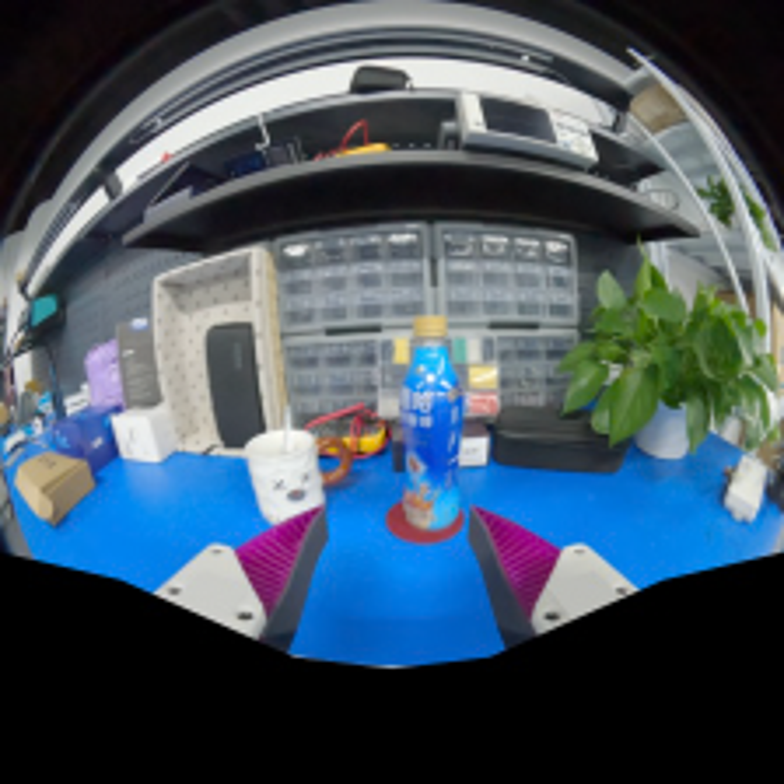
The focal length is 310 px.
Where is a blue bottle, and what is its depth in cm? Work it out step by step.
Position in the image: (432, 397)
Opposite edges: (404, 423), (460, 423)
Size in pixels = 460 - 404 = 56 px
Physical size: about 5.2 cm
Distance = focal length * physical size / size in pixels = 310 * 5.2 / 56 = 28.8 cm
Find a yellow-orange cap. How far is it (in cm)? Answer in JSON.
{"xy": [421, 323], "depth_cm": 26.6}
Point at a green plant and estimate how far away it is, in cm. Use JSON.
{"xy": [638, 334], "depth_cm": 31.9}
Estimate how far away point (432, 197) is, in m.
0.490
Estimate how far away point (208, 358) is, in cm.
45.0
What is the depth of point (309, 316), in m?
0.519
